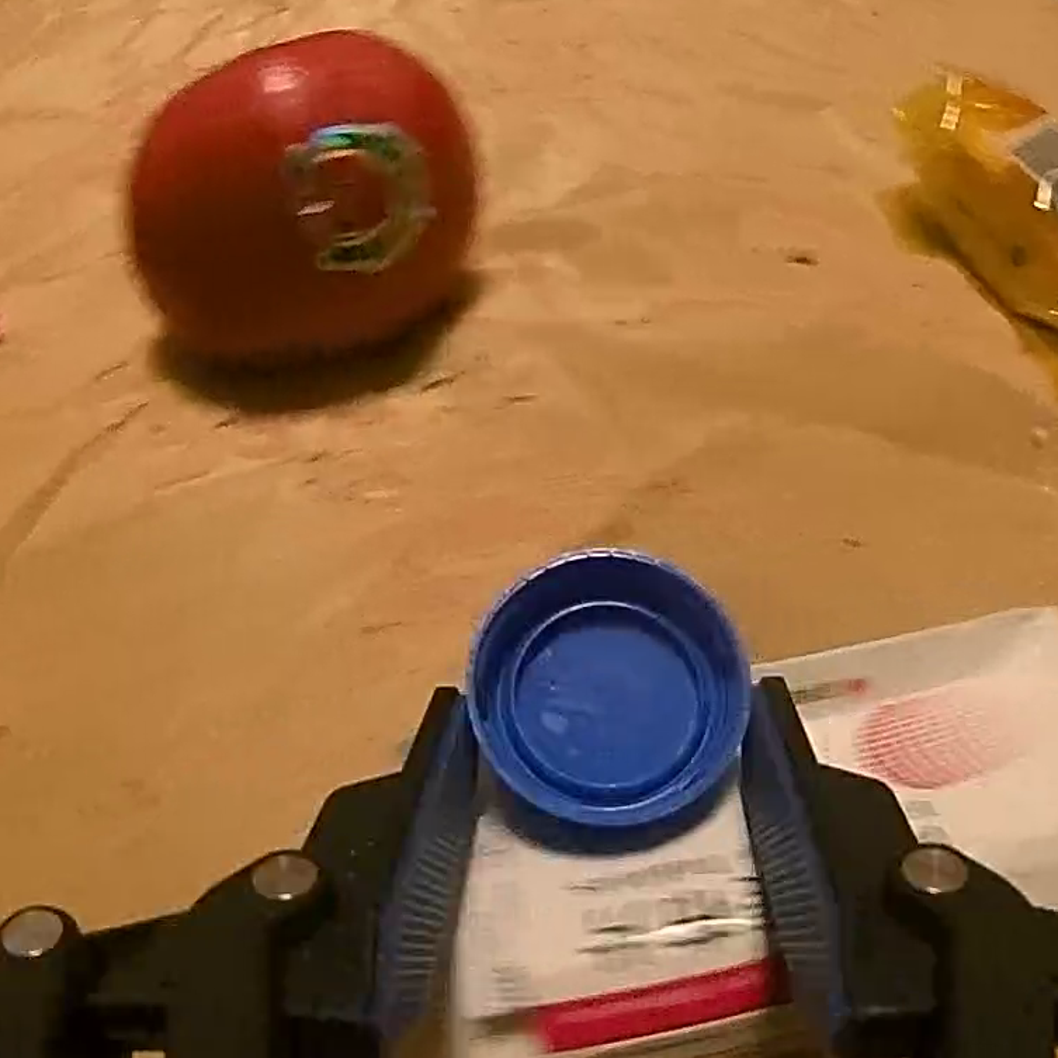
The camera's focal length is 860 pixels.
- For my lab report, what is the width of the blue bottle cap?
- 3.9cm
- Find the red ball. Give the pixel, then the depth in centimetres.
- 304,197, 14.1cm
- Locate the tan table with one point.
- 606,450
